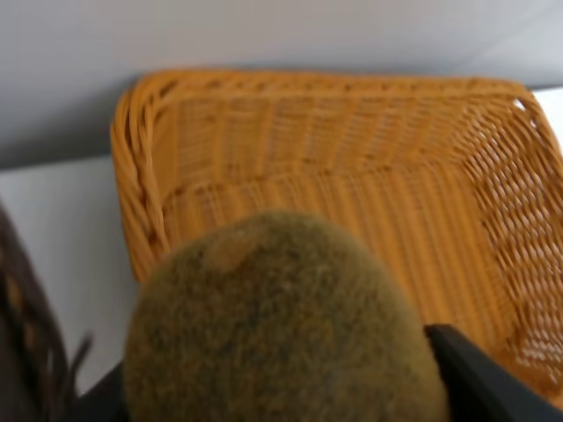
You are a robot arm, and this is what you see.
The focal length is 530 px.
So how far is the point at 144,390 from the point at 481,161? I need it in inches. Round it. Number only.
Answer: 18
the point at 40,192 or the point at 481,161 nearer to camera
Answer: point at 40,192
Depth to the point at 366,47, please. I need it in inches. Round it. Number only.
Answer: 16
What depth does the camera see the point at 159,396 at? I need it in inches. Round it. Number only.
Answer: 3
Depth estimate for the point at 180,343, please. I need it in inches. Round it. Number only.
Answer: 3
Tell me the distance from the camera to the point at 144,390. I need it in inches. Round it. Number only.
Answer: 3
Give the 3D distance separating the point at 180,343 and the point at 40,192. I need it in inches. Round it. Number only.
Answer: 10
